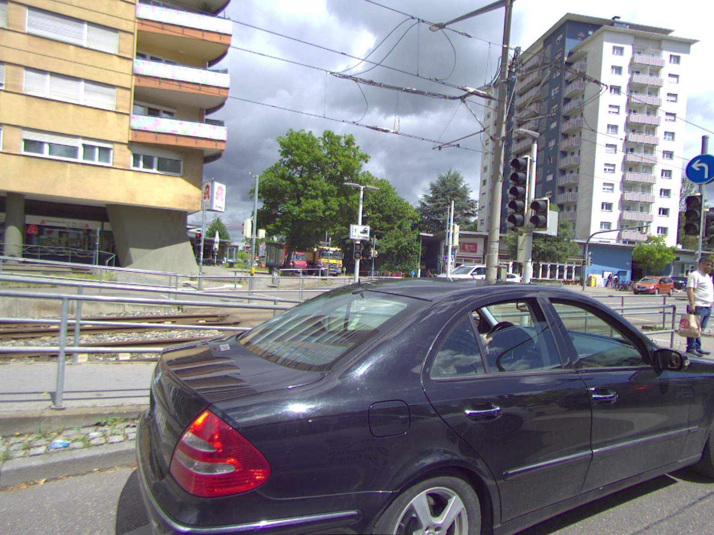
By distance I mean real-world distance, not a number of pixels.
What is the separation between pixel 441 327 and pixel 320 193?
2829 cm

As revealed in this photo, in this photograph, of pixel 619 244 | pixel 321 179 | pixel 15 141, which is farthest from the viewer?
pixel 619 244

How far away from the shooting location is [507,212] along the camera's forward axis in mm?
8797

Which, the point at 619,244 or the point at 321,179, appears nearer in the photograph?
the point at 321,179

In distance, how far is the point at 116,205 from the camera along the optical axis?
24019 millimetres

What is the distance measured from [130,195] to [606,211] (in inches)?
2549

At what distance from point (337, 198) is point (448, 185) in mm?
53037

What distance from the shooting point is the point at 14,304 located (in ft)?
36.1

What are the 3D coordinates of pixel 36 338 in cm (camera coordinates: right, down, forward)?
(-581, 124, 796)

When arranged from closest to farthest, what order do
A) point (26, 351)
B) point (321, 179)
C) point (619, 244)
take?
point (26, 351) < point (321, 179) < point (619, 244)

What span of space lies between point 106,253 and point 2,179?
262 inches

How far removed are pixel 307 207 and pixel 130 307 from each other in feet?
58.8

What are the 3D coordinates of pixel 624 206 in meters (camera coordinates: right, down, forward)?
(40.65, -8.96, 66.81)

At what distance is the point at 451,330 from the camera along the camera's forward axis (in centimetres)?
387

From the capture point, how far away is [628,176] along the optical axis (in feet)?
213

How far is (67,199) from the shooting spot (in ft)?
81.0

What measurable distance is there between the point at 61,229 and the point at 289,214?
14.8 meters

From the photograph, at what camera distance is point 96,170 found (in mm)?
22395

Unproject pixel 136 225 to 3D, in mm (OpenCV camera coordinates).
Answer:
(-12249, -2222, 24454)

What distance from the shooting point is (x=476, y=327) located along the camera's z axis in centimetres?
413

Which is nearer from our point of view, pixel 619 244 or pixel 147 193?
pixel 147 193

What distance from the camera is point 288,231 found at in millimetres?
33059

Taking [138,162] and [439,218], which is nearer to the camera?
[138,162]
